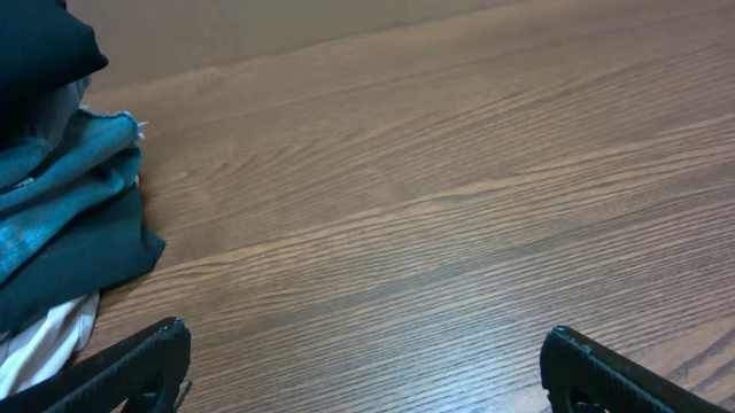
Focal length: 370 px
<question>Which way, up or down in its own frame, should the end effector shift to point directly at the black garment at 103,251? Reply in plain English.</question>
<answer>It's down in the gripper's frame.</answer>
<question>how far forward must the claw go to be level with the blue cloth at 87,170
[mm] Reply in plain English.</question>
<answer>Close to 188 millimetres.</answer>
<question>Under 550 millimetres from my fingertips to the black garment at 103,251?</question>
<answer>Yes.</answer>
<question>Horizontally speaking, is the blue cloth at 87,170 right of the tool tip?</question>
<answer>No.</answer>
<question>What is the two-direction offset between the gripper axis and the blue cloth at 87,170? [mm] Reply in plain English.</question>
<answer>It's 209 millimetres left and 24 millimetres down in the gripper's frame.</answer>
